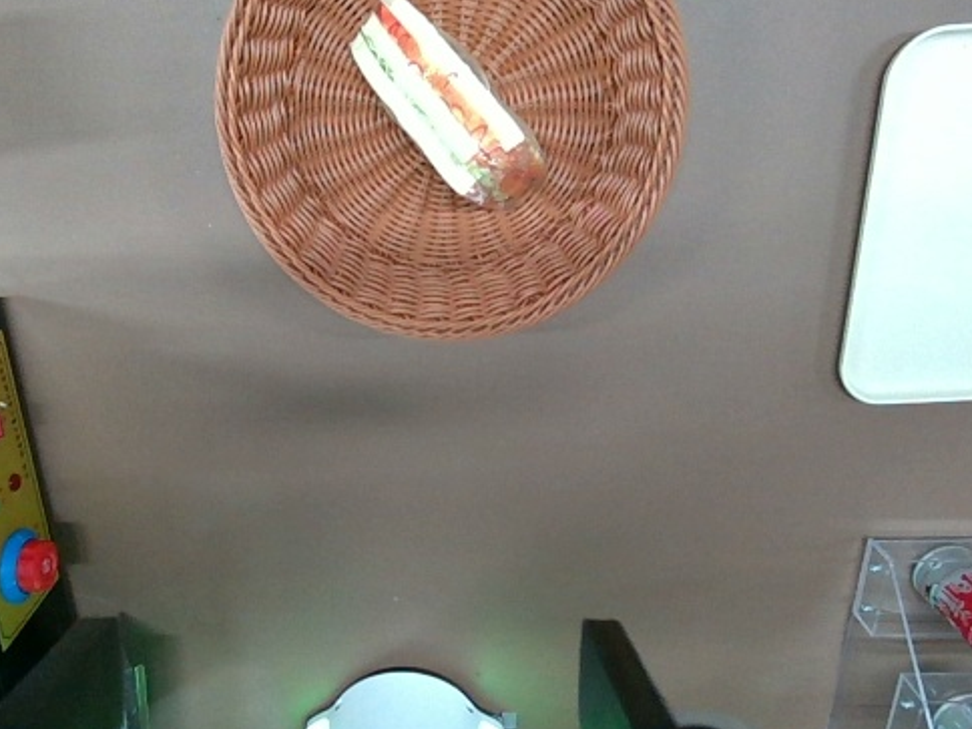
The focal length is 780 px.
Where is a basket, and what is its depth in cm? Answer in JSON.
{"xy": [308, 213], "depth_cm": 54.4}
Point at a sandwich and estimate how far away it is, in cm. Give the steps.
Pixel: (446, 97)
Endpoints: (406, 133), (479, 72)
Apparent span = √((479 - 406)² + (133 - 72)²) = 95 px
Actual span ≈ 5.2 cm
Distance = focal length · actual span / apparent span = 780 · 5.2 / 95 = 42.7 cm
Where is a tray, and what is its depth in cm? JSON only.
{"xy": [950, 213], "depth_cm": 54.5}
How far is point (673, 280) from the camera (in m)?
0.575
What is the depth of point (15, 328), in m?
0.613
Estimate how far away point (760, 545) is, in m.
0.659
